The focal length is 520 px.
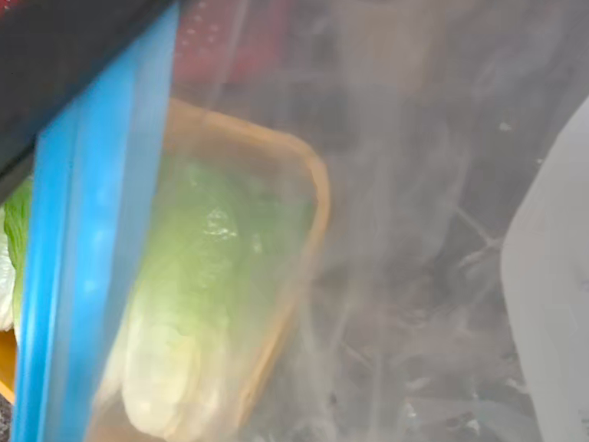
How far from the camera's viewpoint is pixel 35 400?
2.71 inches

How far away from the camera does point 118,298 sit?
72 mm

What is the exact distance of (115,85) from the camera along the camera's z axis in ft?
0.213

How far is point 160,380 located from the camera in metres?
0.315

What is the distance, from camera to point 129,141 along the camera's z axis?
68 millimetres
